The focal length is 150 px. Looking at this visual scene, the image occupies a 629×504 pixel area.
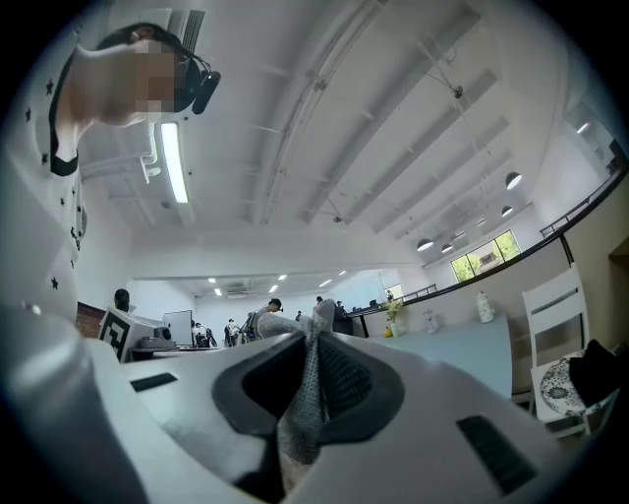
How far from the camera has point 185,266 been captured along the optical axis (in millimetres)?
2222

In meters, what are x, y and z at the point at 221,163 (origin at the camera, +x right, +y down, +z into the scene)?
(-1.479, -1.461, 1.890)

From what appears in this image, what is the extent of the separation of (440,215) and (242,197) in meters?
6.531

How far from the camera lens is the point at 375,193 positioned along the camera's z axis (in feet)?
11.624

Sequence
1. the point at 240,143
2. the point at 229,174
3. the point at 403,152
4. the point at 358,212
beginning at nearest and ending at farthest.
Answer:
1. the point at 240,143
2. the point at 229,174
3. the point at 403,152
4. the point at 358,212

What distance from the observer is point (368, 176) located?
10.262 ft

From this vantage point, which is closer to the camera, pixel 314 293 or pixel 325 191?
pixel 325 191

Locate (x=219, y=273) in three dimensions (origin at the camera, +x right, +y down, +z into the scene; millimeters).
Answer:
(-1780, 322, 2475)

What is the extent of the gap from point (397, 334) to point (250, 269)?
2644 millimetres

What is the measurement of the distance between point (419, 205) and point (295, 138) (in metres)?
4.295

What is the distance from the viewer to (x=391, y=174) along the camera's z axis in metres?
3.072

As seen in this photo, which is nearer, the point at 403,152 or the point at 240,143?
the point at 240,143

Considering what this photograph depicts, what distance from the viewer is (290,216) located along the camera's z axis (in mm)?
3638

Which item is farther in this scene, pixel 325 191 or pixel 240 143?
pixel 325 191

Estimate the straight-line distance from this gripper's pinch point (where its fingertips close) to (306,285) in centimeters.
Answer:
569.0

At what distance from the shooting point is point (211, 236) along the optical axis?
2676mm

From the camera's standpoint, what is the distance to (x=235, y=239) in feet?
9.441

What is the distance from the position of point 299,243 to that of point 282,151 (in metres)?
2.082

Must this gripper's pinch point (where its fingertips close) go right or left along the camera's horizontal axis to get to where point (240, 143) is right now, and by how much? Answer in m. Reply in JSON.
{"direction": "left", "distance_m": 1.083}

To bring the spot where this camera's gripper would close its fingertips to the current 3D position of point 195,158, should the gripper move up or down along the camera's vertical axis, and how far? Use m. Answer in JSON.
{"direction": "up", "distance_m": 1.516}

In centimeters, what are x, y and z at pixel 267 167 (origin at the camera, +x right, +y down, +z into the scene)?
(-73.8, -138.3, 205.8)

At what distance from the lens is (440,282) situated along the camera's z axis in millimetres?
4838

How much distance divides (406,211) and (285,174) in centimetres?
391.7

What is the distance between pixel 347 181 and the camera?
3.138m

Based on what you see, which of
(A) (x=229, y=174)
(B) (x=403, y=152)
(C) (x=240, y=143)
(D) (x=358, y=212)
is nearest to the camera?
(C) (x=240, y=143)

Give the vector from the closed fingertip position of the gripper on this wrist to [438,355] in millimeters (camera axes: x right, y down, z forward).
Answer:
(574, 404, 369)

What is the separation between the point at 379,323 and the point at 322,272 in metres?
2.412
